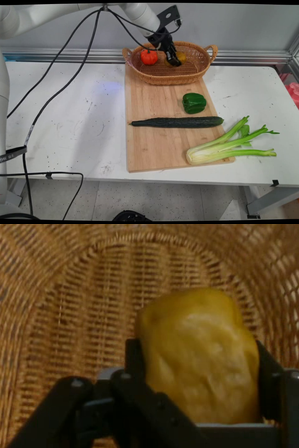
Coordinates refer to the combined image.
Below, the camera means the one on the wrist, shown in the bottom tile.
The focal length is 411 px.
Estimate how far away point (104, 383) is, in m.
0.140
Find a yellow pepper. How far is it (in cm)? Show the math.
Location: (202, 355)
Endpoints: (144, 356), (259, 355)
Apparent size = sqrt((259 - 144)**2 + (356 - 355)**2) = 115 px
True size ~ 4.2 cm
Distance = focal length * true size / apparent size = 411 * 4.2 / 115 = 15.0 cm
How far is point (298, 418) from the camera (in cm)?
10.5
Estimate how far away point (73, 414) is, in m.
0.119
